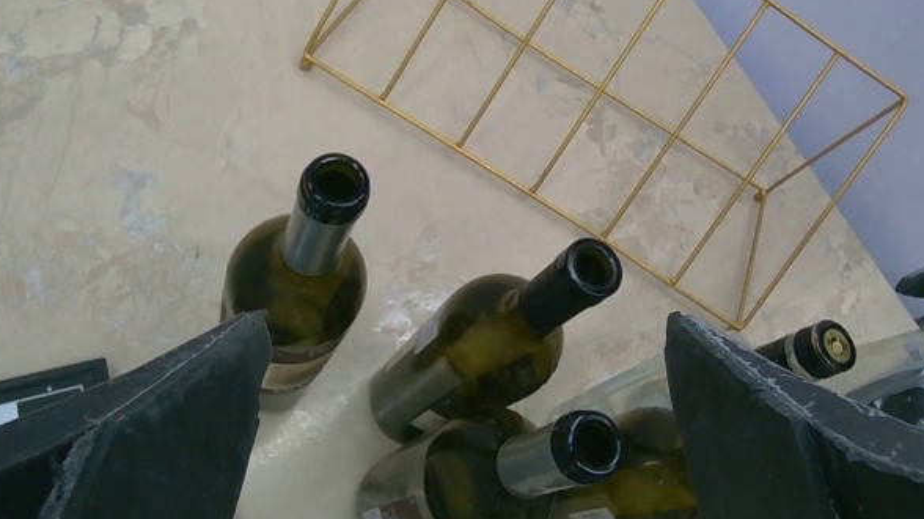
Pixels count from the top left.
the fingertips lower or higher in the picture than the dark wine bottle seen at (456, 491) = higher
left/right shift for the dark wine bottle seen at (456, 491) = 1.5 centimeters to the left
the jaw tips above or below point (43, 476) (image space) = above
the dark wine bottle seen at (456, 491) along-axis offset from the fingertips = 3.9 centimeters
